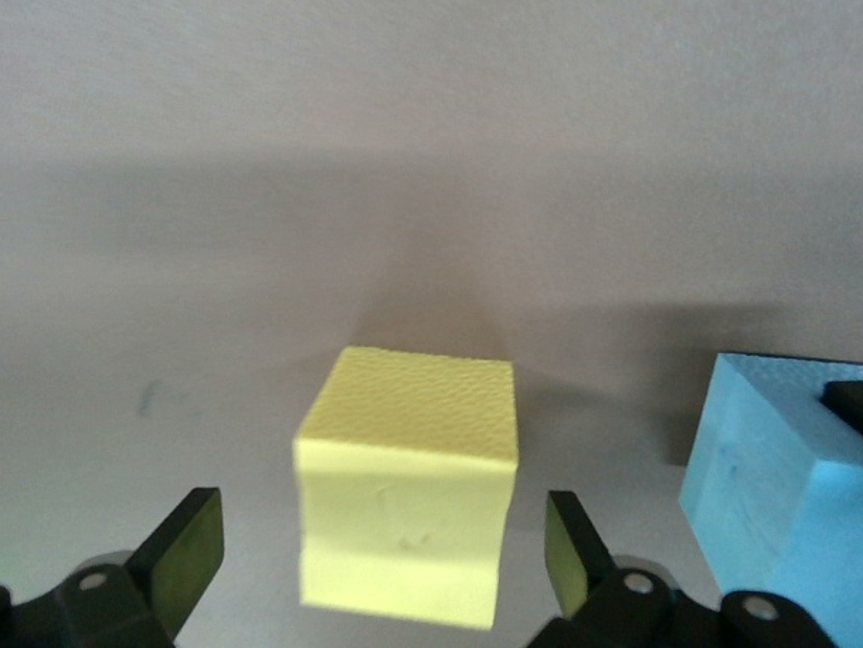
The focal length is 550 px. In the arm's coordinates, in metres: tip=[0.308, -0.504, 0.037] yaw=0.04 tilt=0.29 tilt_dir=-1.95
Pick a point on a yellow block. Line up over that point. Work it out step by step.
Yellow block: at (407, 484)
Spot straight below the gripper: (383, 521)
Error right in the image ≈ 0.009 m
Error up in the image ≈ 0.021 m
Image right, in the arm's axes = (cos(yaw), sin(yaw)) = (cos(0.04), sin(0.04)) = (0.999, 0.040)
Image up, in the arm's axes = (-sin(yaw), cos(yaw)) = (-0.040, 0.999)
Move = error right * image right + error up * image up = 0.009 * (0.999, 0.040) + 0.021 * (-0.040, 0.999) = (0.008, 0.021) m
Goal = tip + move = (0.308, -0.504) + (0.008, 0.021) = (0.316, -0.483) m
Length of the move = sqrt(0.008^2 + 0.021^2) = 0.022 m
Lined up already (within 0.02 m)? 0.022 >= 0.02, so no
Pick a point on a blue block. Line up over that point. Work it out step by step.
Blue block: at (782, 492)
Spot straight below the gripper: (383, 521)
Error right in the image ≈ 0.102 m
Error up in the image ≈ 0.026 m
Image right, in the arm's axes = (cos(yaw), sin(yaw)) = (cos(0.04), sin(0.04)) = (0.999, 0.040)
Image up, in the arm's axes = (-sin(yaw), cos(yaw)) = (-0.040, 0.999)
Move = error right * image right + error up * image up = 0.102 * (0.999, 0.040) + 0.026 * (-0.040, 0.999) = (0.101, 0.030) m
Goal = tip + move = (0.308, -0.504) + (0.101, 0.030) = (0.409, -0.474) m
Length of the move = sqrt(0.101^2 + 0.030^2) = 0.105 m
Lined up already (within 0.02 m)? 0.105 >= 0.02, so no
